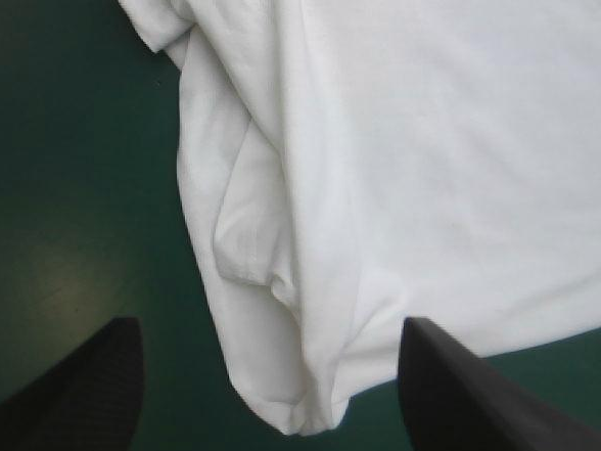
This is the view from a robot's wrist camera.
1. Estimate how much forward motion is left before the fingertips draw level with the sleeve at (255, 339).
Around 13.2 centimeters
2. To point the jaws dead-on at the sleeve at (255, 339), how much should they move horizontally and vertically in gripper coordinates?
0.8 centimeters left; 8.5 centimeters down
